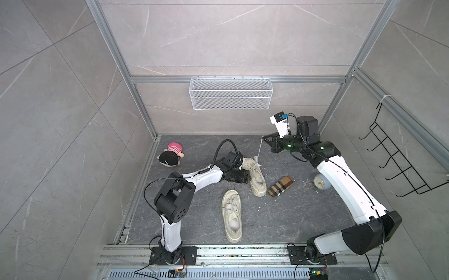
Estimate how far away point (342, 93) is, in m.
0.99
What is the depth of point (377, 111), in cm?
75.5
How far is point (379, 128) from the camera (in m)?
0.76
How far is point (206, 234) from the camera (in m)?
0.81
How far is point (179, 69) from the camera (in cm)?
90.5
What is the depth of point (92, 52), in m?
0.70
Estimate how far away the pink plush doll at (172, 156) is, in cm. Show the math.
Endpoints: (163, 165), (181, 146)
Real size ≈ 16.8 cm
Size in the image = √((181 - 163)² + (165 - 146)²) = 26 px
Focal length ≈ 170 px
Distance from the camera = focal length · real size / size in the image = 170 · 16.8 / 26 = 109.8 cm
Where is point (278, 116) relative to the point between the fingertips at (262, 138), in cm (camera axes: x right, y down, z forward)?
3.4, -7.1, -11.2
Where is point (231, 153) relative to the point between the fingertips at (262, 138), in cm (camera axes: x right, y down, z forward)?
-13.5, 6.9, 2.0
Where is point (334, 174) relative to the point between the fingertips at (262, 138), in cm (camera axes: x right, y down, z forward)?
14.9, 12.0, -25.7
